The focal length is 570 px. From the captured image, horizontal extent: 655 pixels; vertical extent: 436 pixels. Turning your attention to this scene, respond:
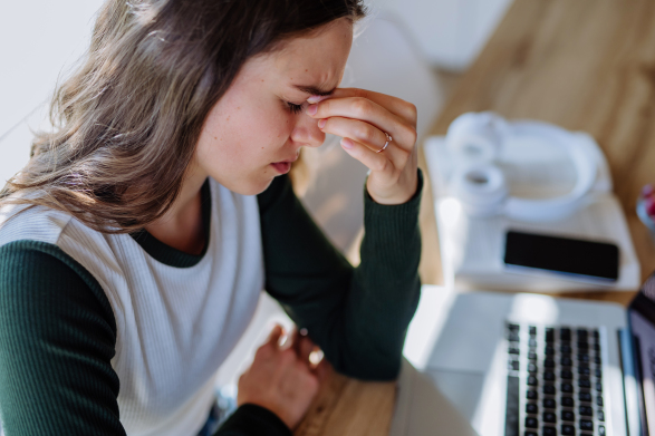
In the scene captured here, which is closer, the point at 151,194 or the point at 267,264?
the point at 151,194

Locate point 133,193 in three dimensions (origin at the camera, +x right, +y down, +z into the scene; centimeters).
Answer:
(-25, -3, 74)

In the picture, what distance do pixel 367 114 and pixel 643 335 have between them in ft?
1.80

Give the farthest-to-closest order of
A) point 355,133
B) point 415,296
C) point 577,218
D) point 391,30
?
point 391,30 > point 577,218 > point 415,296 > point 355,133

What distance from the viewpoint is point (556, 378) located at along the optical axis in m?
0.84

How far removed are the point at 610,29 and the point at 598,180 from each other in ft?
2.12

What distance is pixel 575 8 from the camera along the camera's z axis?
1.64 metres

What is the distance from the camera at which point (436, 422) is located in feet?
2.67

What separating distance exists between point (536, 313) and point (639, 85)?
0.81 meters

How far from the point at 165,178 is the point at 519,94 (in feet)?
3.28

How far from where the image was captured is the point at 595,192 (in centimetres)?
116

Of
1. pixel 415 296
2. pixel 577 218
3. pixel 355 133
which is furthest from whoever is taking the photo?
pixel 577 218

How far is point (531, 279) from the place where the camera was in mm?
1007

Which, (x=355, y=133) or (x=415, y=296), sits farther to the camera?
(x=415, y=296)

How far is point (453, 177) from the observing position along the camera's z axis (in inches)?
46.3

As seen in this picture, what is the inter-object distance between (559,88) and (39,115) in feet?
3.85

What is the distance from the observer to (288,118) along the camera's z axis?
701 mm

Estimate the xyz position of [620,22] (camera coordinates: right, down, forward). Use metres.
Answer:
(0.82, -0.55, 1.59)

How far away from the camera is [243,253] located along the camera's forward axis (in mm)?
949

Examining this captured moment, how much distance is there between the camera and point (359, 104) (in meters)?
0.72

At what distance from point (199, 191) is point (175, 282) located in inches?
6.4

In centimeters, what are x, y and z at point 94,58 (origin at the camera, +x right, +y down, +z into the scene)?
(-29, -20, 70)

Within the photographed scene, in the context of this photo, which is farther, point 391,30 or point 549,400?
point 391,30
